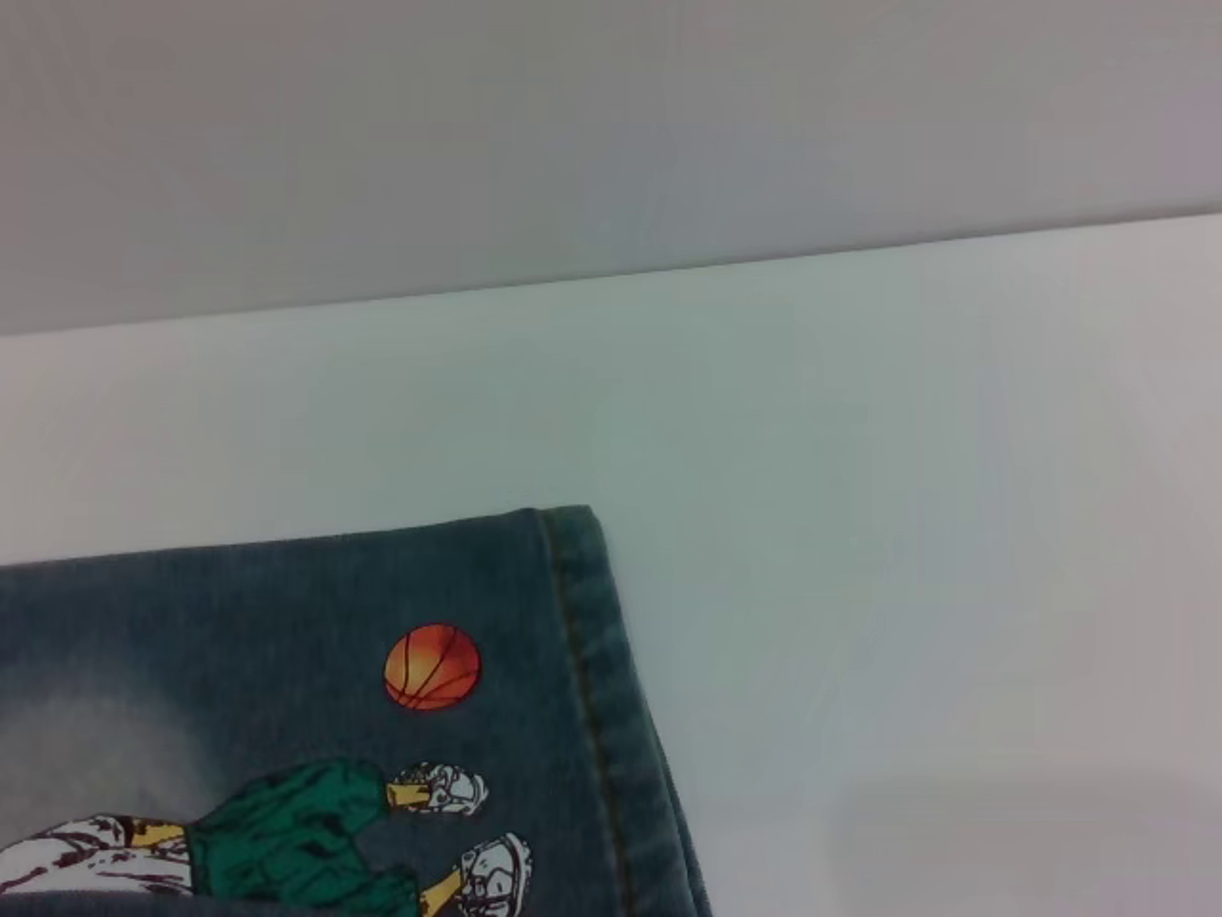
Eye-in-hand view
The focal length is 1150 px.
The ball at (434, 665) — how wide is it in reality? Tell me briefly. Something like 2.8cm.
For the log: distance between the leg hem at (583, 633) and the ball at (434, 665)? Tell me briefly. Close to 4.4cm.
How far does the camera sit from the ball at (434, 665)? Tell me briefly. About 33.4cm from the camera.
